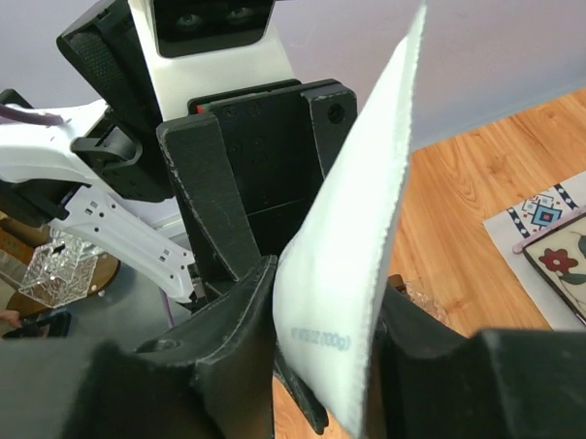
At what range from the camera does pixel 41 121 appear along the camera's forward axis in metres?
0.360

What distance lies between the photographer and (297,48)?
2.212 feet

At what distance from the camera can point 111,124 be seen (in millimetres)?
299

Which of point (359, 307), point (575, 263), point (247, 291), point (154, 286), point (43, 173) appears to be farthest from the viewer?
point (154, 286)

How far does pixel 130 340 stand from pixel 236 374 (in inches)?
31.28

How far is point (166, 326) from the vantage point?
0.762 m

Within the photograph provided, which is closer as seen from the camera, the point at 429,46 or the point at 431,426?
the point at 431,426

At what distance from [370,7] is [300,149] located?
55.3 centimetres

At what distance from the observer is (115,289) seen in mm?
880

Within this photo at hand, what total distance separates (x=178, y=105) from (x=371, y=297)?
0.127 metres

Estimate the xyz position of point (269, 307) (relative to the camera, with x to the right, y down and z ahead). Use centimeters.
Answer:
(-0.6, 2.3, 10.9)

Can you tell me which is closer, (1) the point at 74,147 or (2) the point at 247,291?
(2) the point at 247,291

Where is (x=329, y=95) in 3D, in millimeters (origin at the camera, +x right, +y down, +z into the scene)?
(14, -49, 162)

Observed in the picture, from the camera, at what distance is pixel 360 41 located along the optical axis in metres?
0.669

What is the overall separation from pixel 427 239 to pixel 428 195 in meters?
0.091

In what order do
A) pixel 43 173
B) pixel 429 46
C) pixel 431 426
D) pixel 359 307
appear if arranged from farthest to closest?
pixel 429 46, pixel 43 173, pixel 359 307, pixel 431 426

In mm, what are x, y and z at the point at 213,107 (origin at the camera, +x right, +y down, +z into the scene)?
(-30, -42, 158)

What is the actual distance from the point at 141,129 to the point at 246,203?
0.116 metres

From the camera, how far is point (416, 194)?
71.1cm

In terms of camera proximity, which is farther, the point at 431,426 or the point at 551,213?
the point at 551,213

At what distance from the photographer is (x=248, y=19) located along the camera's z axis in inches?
6.04

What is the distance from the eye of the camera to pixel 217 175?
15.4 centimetres

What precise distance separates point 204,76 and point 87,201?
15.32 inches
